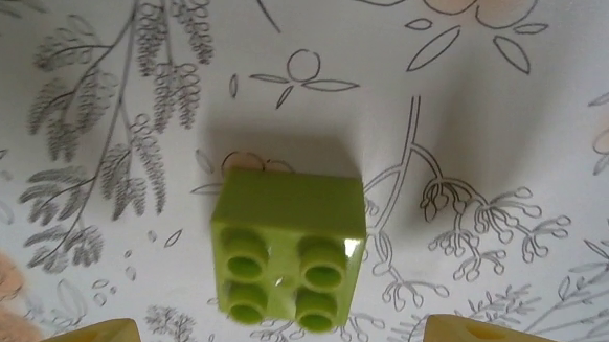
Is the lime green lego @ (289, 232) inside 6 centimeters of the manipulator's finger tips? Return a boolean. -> True
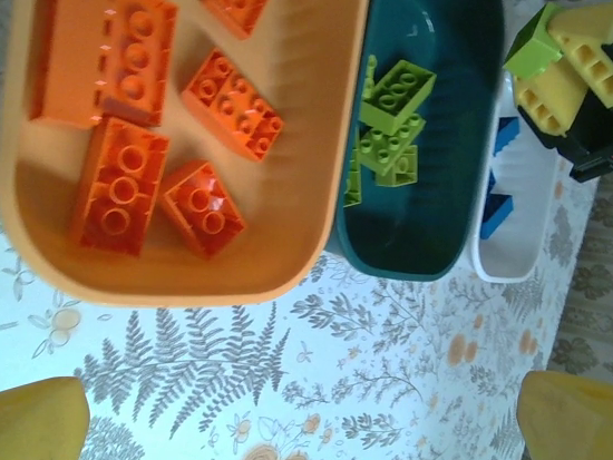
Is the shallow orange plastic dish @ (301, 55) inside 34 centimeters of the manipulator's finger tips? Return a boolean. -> True
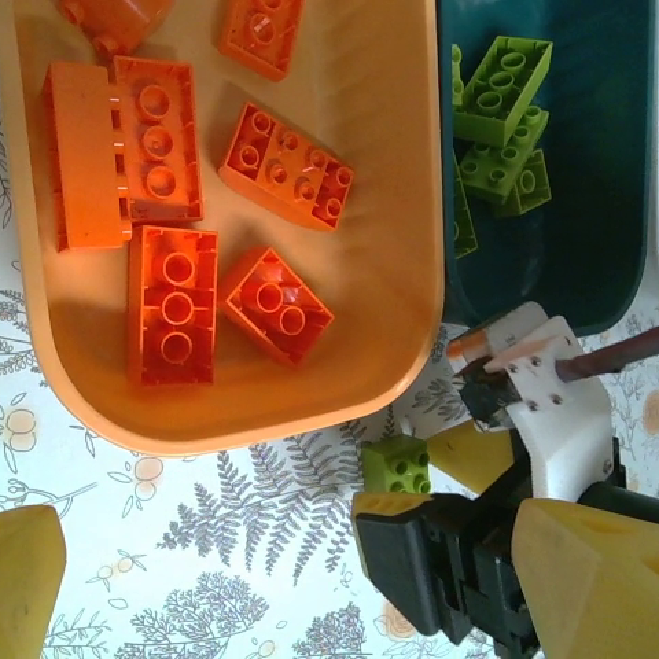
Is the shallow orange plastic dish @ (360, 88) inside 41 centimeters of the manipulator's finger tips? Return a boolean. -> True
